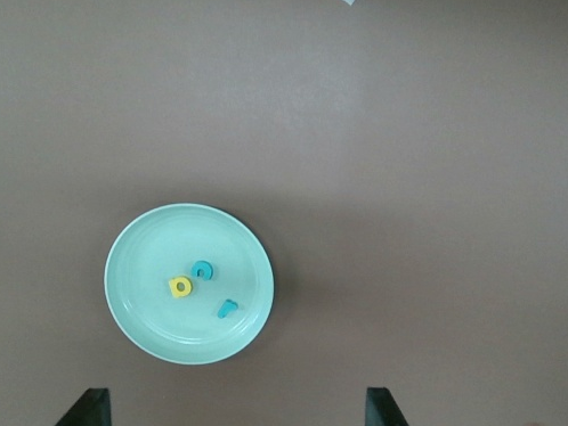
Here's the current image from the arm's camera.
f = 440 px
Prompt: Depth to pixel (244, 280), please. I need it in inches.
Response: Roughly 20.8 inches.

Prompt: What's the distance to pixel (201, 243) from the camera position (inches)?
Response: Roughly 20.4 inches.

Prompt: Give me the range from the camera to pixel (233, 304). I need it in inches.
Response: Roughly 20.8 inches.

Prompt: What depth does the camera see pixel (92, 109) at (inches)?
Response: Roughly 19.5 inches.

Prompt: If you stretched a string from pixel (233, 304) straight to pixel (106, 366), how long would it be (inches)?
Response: Roughly 7.4 inches.

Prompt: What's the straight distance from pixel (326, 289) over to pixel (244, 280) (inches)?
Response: Roughly 4.0 inches.

